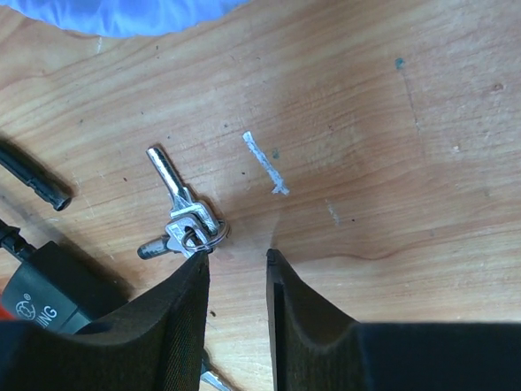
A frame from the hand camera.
<question>Am I, at my fingertips, closer than 10 cm to the small key at pixel <210, 378>?</question>
<answer>yes</answer>
<question>What's the distance from the claw tips to the black KAIJING padlock? (in cm)</question>
<answer>approx. 8.3 cm</answer>
